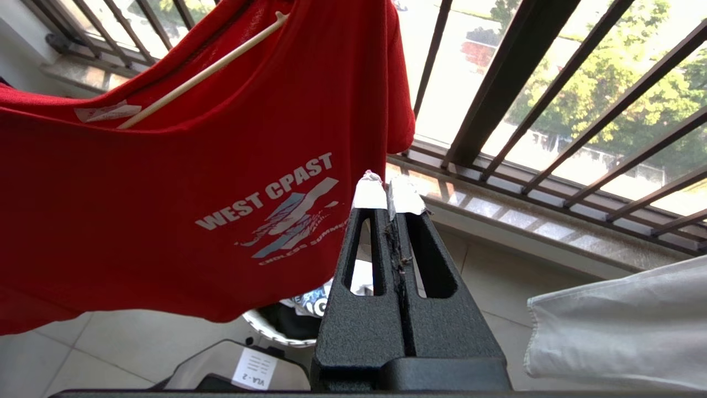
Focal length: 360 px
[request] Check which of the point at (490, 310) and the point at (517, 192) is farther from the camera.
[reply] the point at (490, 310)
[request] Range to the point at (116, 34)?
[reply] 117.2 cm
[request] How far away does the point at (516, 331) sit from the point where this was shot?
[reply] 118.8 cm
